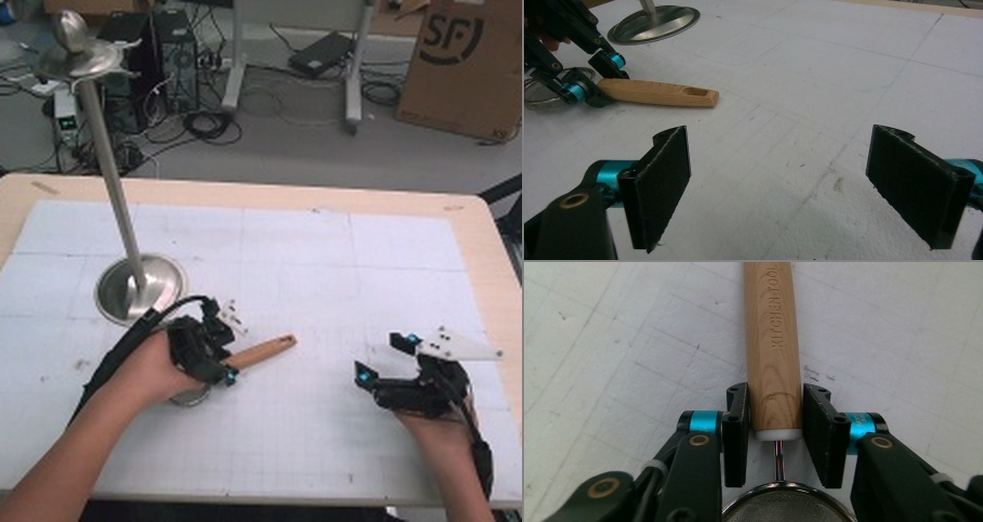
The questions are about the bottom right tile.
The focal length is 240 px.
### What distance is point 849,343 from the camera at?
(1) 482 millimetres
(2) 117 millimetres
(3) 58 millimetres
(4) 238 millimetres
2

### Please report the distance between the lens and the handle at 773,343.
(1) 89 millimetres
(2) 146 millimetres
1

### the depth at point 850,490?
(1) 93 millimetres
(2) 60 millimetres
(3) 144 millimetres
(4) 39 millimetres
1

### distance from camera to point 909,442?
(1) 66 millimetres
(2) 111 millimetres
2

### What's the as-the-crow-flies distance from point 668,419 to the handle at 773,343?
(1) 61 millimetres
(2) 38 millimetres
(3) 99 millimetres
1

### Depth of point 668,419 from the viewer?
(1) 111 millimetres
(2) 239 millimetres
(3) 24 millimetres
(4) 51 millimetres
1

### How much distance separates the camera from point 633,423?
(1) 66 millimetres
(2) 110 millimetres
2

